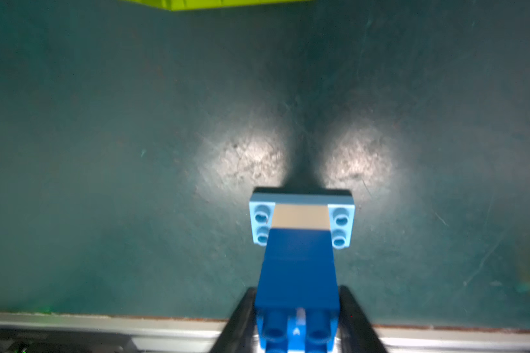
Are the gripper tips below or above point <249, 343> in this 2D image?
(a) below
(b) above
(b) above
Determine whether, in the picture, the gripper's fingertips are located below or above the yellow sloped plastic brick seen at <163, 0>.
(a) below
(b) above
(a) below
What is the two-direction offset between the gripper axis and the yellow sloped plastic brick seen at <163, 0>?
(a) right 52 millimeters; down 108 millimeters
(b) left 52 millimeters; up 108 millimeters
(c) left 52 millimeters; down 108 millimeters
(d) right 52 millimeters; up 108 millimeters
(b) left 52 millimeters; up 108 millimeters
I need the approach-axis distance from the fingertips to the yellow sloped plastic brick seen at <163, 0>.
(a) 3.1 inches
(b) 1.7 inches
(b) 1.7 inches
